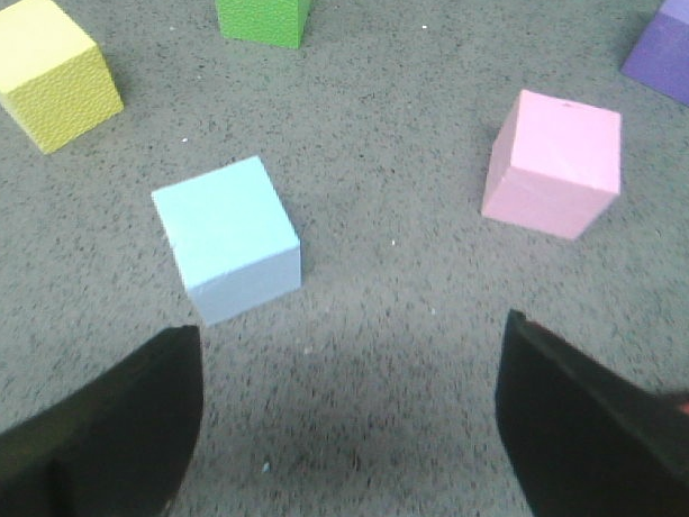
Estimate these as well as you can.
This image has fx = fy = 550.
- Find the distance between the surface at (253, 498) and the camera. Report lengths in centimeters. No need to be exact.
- 29cm
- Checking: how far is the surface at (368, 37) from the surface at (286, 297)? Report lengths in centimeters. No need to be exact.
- 23cm
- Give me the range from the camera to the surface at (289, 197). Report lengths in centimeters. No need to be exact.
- 36cm
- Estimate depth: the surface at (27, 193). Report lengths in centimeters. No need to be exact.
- 35cm
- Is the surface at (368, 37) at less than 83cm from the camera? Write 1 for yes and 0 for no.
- 1
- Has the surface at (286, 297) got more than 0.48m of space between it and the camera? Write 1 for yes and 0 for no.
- 0
